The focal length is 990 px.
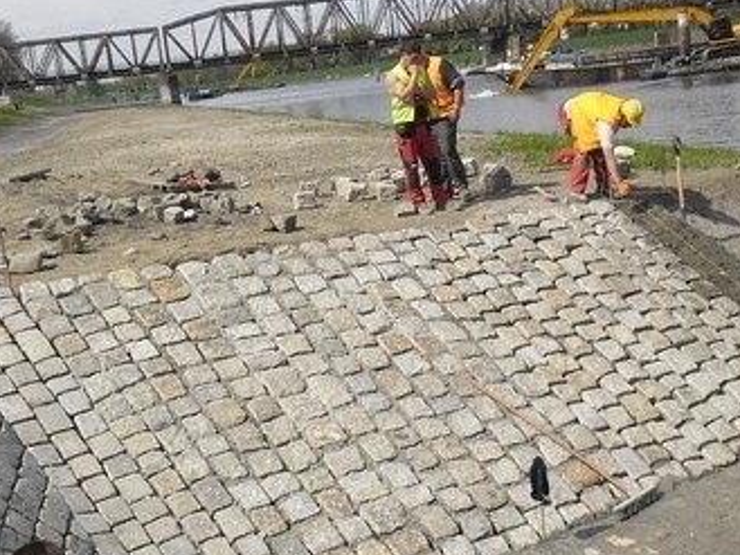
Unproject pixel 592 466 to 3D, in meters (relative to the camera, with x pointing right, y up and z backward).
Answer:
(2.16, -1.83, -9.54)

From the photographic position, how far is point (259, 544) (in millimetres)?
7991

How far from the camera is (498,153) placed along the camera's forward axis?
65.4 feet

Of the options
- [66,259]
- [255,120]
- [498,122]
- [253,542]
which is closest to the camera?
[253,542]

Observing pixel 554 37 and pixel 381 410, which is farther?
pixel 554 37

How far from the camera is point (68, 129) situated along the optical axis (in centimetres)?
4663

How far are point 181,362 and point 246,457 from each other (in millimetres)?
1262

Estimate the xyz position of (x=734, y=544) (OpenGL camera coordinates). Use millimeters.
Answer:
(3118, -2292, -8397)

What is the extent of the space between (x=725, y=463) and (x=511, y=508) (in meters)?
2.61

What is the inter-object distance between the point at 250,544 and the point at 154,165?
17.1 metres

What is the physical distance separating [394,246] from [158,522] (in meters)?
4.90

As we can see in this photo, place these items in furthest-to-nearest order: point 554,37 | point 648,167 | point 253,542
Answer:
point 554,37
point 648,167
point 253,542

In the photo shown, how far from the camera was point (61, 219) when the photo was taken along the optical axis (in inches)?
546

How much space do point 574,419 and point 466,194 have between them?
197 inches

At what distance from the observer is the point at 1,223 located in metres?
14.6

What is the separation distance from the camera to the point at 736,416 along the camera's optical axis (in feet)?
35.1

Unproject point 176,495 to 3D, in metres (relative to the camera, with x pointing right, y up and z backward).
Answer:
(-1.63, -1.84, -8.23)

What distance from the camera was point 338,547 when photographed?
812 centimetres

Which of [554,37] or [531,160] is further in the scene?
[554,37]

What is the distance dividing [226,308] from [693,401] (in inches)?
201

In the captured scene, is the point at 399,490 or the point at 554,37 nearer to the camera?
the point at 399,490

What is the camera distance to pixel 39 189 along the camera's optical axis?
1850cm

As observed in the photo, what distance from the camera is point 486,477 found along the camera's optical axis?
29.8 ft
